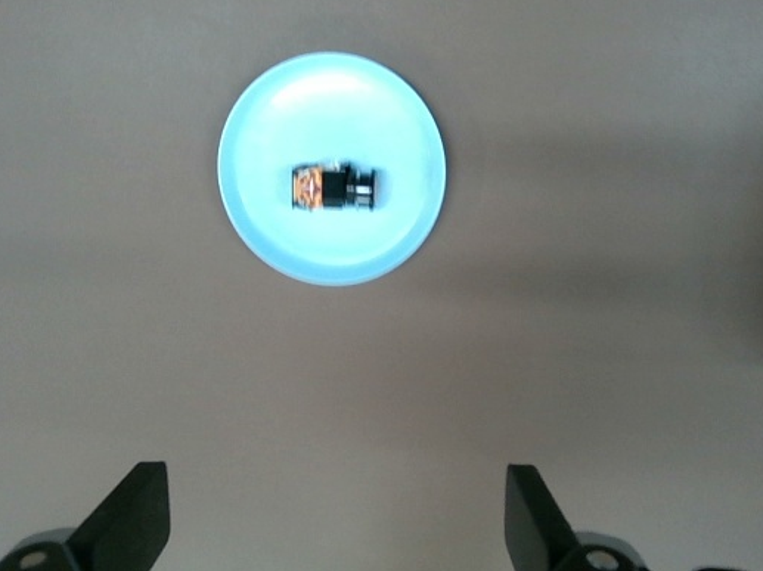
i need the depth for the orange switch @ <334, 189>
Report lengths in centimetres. 45.4 cm
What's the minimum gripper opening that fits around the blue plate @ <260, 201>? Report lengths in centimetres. 18.5 cm
